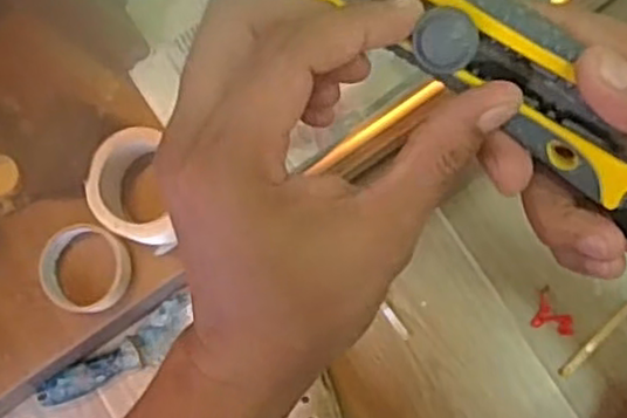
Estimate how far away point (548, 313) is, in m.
0.81
